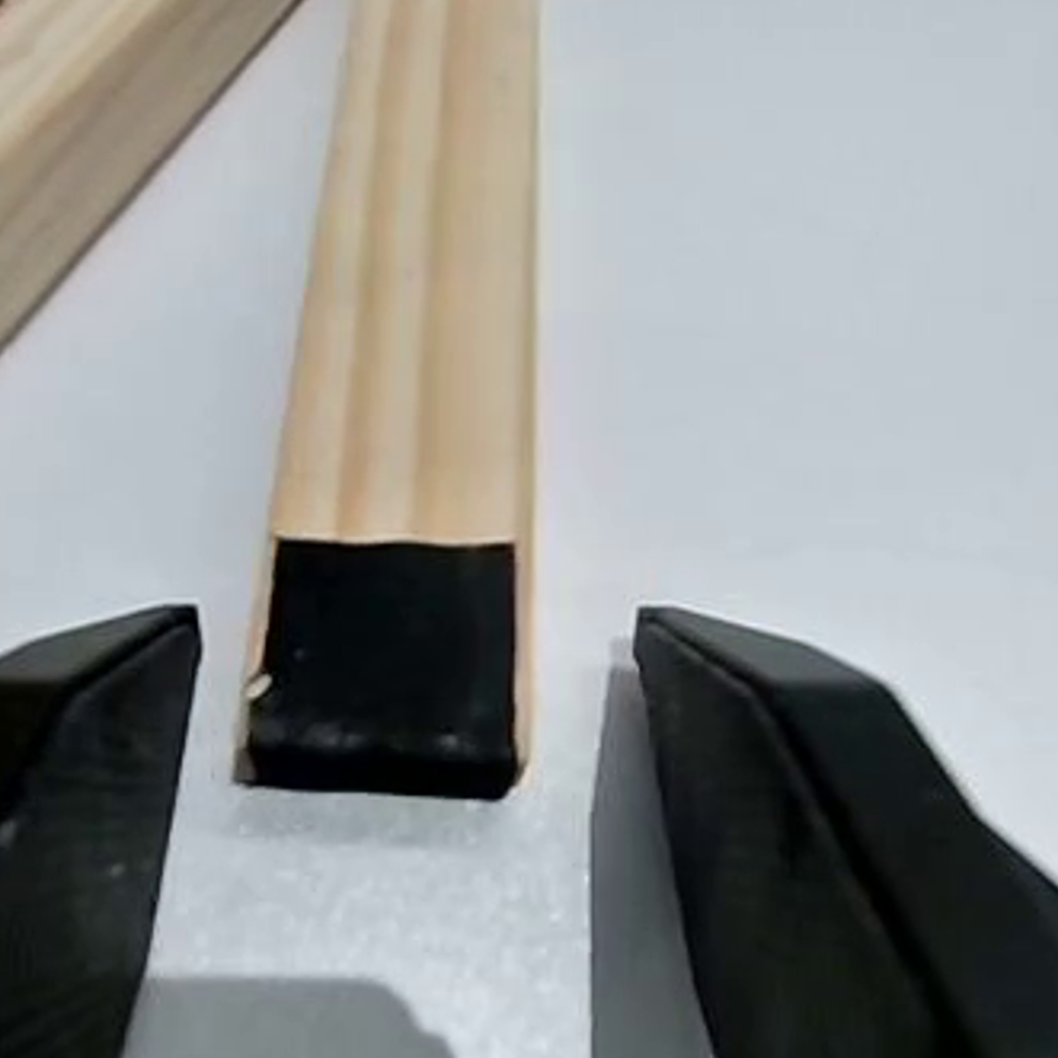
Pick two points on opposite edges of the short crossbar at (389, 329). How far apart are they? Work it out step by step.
Actual size ≈ 2.8 cm
Endpoints: (301, 321), (534, 343)
Apparent size = √((534 - 301)² + (343 - 321)²) = 234 px
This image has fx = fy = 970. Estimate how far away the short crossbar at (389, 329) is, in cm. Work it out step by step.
Depth = focal length · actual size / apparent size = 970 · 2.8 / 234 = 11.6 cm
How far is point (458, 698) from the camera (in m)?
0.091
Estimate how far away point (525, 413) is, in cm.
11.0
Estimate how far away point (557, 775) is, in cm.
10.0
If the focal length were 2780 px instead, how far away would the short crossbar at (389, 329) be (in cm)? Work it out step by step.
Depth = focal length · actual size / apparent size = 2780 · 2.8 / 234 = 33.3 cm
